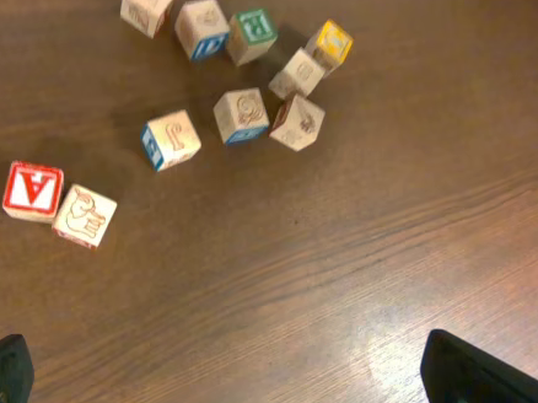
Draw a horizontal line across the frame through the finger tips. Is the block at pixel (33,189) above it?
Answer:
Yes.
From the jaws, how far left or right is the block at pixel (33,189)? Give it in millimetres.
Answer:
120 mm left.
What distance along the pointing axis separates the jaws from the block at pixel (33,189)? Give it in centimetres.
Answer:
Around 15.5 cm.
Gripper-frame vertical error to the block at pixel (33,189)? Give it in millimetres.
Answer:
22 mm down.
